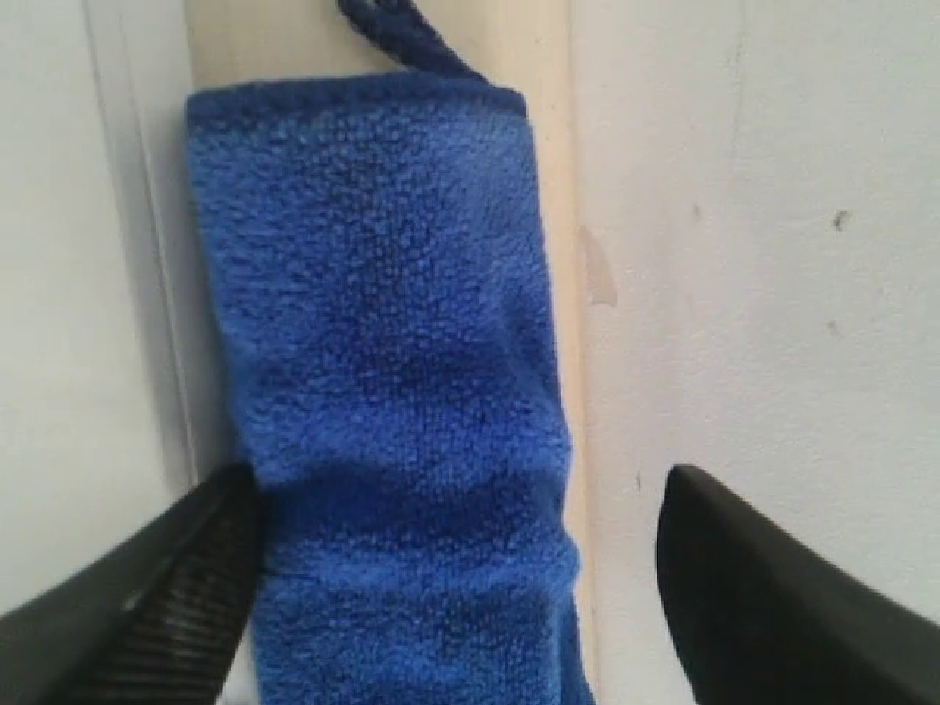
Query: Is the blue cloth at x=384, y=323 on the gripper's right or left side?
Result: left
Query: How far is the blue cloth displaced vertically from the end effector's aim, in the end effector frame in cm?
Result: up by 3.4
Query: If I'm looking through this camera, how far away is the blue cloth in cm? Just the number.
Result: 10.8
